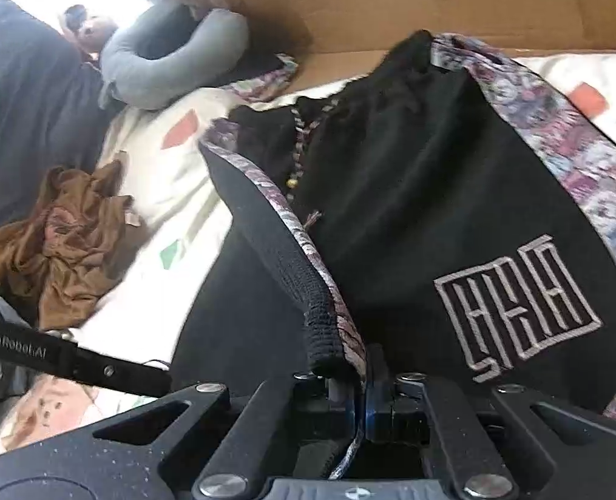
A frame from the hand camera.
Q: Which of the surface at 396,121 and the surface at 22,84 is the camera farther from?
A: surface at 22,84
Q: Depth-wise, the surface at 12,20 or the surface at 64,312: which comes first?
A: surface at 64,312
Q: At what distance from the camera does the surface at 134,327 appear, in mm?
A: 491
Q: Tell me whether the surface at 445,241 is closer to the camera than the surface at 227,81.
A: yes
